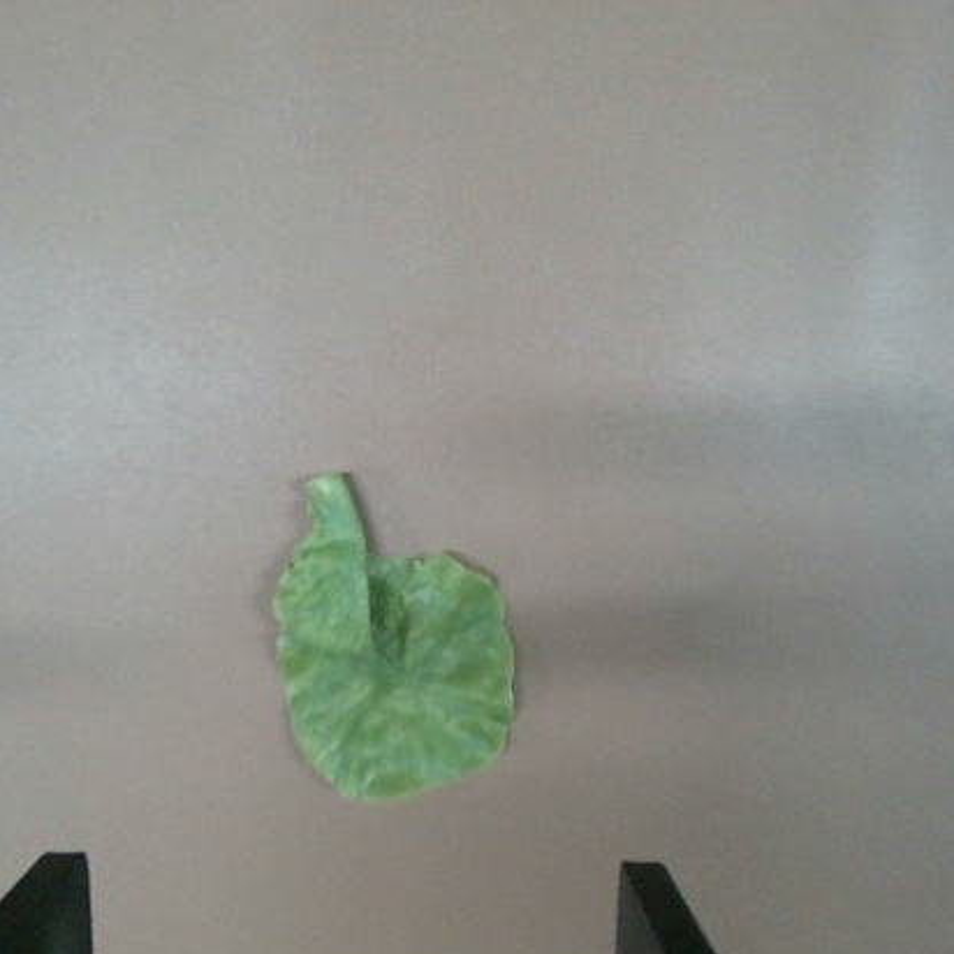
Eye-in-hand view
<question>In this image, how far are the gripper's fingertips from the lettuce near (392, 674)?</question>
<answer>9.4 in.</answer>
